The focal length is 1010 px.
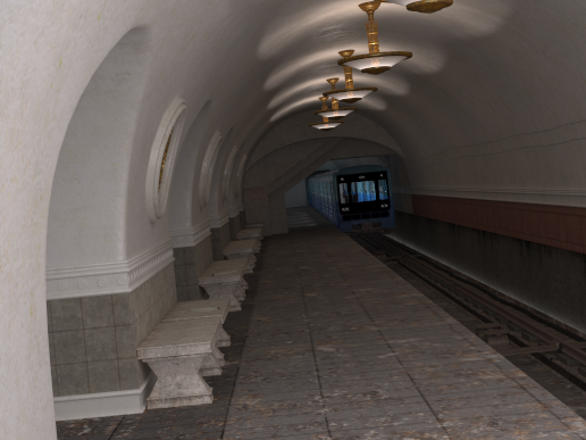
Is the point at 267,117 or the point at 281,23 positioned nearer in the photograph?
the point at 281,23

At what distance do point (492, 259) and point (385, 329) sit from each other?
11.1 m

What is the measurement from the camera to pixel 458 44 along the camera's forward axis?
15551 millimetres

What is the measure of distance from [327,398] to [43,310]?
3.28 m

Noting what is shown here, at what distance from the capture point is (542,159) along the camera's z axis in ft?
53.3

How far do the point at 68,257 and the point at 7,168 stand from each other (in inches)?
146

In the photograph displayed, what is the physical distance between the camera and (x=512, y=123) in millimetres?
17130

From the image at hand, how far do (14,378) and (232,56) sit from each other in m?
7.47

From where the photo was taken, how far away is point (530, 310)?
18.5 meters

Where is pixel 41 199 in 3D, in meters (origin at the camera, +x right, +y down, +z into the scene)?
(-1.30, -0.11, 5.20)

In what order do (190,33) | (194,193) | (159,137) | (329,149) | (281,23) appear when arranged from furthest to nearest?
(329,149) > (194,193) > (281,23) > (159,137) > (190,33)

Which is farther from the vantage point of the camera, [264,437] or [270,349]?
[270,349]

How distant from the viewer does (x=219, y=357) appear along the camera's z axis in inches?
391

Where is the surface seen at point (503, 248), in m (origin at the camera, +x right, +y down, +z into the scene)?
(4.28, 0.57, 20.60)

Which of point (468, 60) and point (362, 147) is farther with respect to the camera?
point (362, 147)

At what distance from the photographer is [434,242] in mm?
30138

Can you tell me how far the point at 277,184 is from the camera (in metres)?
34.3

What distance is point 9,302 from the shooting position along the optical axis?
466 cm

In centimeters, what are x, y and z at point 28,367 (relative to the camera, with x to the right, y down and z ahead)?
(-129, 72, 495)

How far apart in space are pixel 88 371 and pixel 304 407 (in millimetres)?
1790

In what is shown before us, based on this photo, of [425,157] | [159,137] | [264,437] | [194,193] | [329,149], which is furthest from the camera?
[329,149]

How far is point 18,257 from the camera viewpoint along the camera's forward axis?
4.82 meters

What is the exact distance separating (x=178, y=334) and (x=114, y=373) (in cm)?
82
